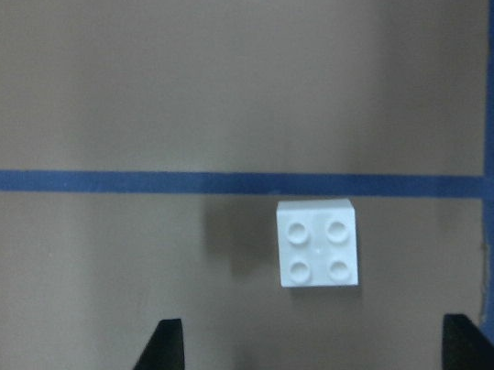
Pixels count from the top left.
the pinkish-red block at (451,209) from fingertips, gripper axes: Pinkish-red block not visible
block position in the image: (317,255)
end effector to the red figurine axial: Not in the image
